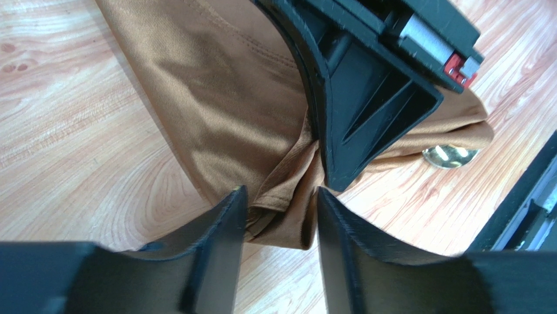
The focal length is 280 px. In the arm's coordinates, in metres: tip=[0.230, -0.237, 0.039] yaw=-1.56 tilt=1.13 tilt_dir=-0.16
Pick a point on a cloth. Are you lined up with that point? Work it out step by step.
Cloth: pixel (203, 47)
Spot straight below the gripper: (275, 197)
Gap right in the image ≈ -0.045 m
Gap up in the image ≈ 0.090 m
Image right, in the arm's axes = (cos(yaw), sin(yaw)) = (cos(-1.56), sin(-1.56)) = (0.011, -1.000)
Image up, in the arm's axes = (-sin(yaw), cos(yaw)) = (1.000, 0.011)
Move = gap right · image right + gap up · image up = -0.045 · (0.011, -1.000) + 0.090 · (1.000, 0.011) = (0.090, 0.046) m
Target = tip + move = (0.230, -0.237) + (0.090, 0.046) = (0.320, -0.191) m
Length of the move = √(0.090² + 0.046²) = 0.101 m
Lined up (within 0.02 m)? 0.101 ≥ 0.02, so no
